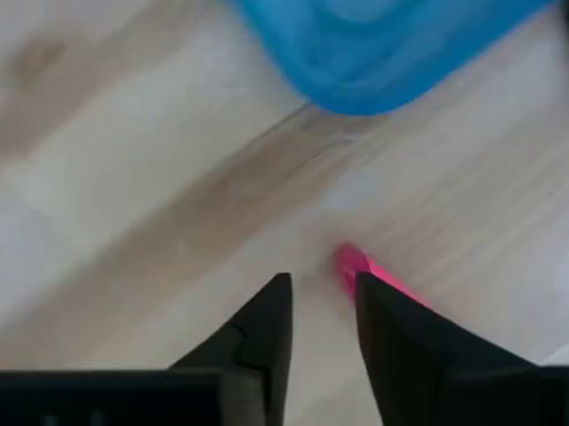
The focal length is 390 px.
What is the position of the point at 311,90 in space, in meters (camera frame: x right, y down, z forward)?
(0.009, -0.039, 0.123)

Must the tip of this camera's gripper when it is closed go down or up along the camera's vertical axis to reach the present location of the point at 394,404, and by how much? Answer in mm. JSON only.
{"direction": "down", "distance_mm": 19}

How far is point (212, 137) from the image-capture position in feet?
0.41

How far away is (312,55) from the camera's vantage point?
0.12 m

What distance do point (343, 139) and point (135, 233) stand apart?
0.08m

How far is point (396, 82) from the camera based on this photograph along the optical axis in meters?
0.13

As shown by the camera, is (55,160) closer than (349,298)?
Yes

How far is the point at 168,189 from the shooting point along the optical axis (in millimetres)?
127

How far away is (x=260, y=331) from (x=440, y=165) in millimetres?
96

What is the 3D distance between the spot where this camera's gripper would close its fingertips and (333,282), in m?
0.03

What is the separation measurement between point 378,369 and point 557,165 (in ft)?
0.36

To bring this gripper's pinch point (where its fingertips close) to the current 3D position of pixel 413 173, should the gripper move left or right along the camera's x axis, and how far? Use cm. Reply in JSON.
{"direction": "right", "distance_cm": 3.5}

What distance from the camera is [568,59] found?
0.430 feet

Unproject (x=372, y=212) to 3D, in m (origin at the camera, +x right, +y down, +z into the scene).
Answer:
(0.031, 0.000, 0.136)

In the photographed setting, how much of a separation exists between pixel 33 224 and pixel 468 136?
0.492 feet

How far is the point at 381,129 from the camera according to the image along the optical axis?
0.426ft

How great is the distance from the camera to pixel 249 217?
0.433ft

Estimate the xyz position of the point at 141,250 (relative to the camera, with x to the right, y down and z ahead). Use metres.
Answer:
(-0.049, 0.013, 0.131)

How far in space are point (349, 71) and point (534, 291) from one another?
11.4cm

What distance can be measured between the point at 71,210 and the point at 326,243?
0.283 ft

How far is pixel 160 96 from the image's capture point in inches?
4.71

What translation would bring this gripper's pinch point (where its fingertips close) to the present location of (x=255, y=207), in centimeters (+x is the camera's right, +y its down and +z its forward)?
(-2.0, -2.2, 2.2)

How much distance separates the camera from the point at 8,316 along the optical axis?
0.13 m

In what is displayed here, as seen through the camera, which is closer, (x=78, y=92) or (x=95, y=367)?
(x=78, y=92)
